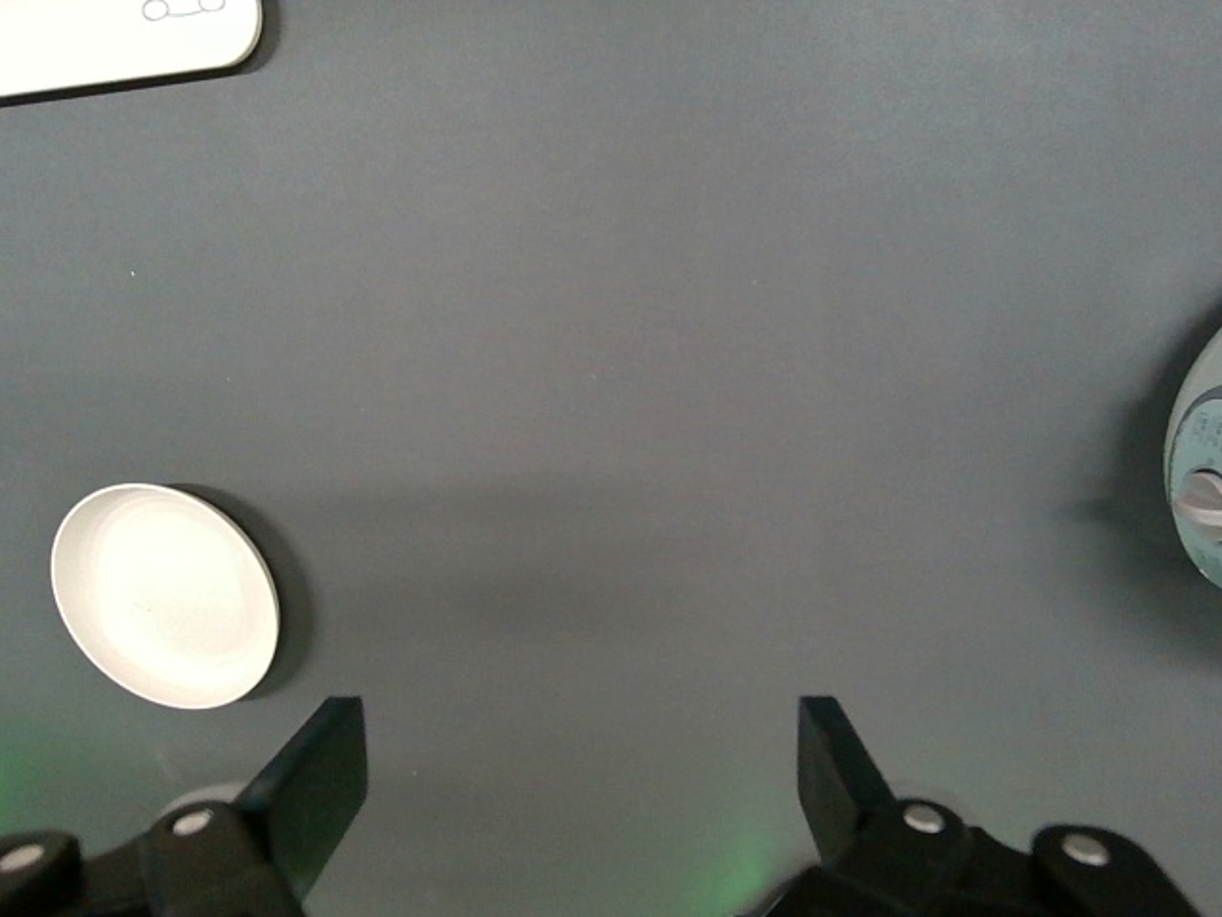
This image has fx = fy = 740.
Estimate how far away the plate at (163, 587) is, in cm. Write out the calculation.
True span: about 19.9 cm
Edge pixels: (76, 506), (254, 684)
Apparent span = sqrt((254 - 76)^2 + (684 - 506)^2) = 252 px
Distance = focal length * true span / apparent span = 740 * 19.9 / 252 = 58.4 cm
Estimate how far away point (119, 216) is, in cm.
53.5
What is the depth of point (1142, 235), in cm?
44.5
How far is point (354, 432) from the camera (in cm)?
55.8
